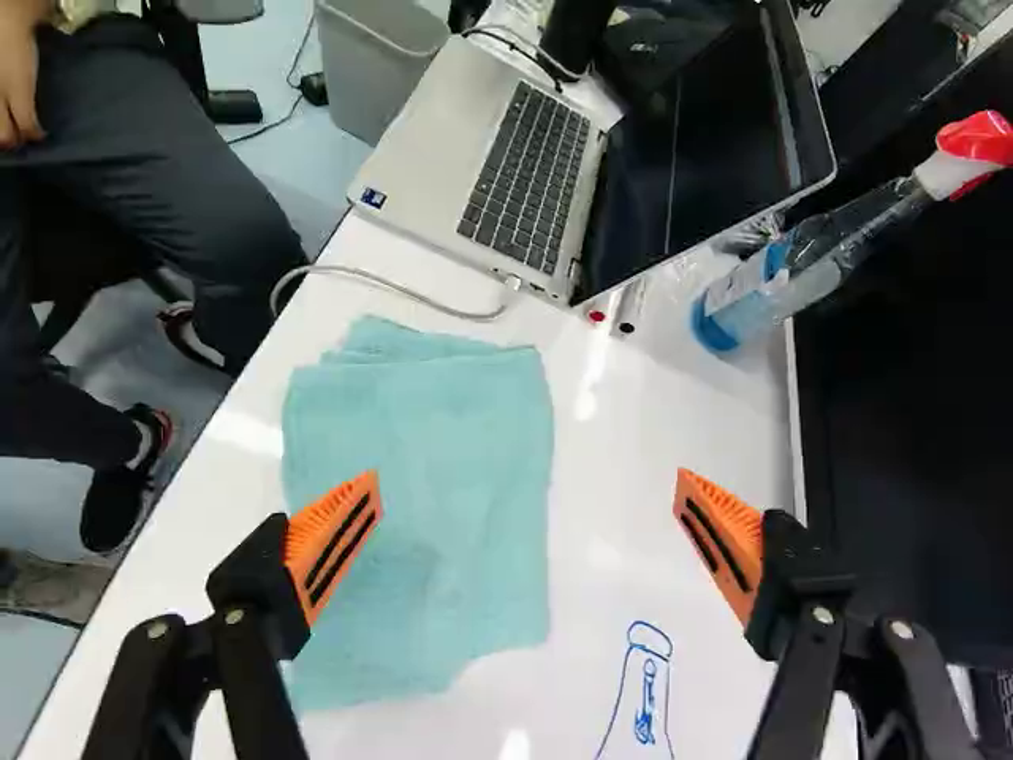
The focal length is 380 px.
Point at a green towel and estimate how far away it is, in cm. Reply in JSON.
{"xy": [429, 477], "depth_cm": 25.7}
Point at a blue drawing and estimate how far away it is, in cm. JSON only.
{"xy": [644, 727], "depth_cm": 27.8}
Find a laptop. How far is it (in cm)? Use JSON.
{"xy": [523, 176], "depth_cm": 41.4}
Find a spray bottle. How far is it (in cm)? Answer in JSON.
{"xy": [752, 303], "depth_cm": 38.9}
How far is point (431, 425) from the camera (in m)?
0.275
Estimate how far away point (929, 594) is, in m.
0.254
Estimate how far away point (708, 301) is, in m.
0.439
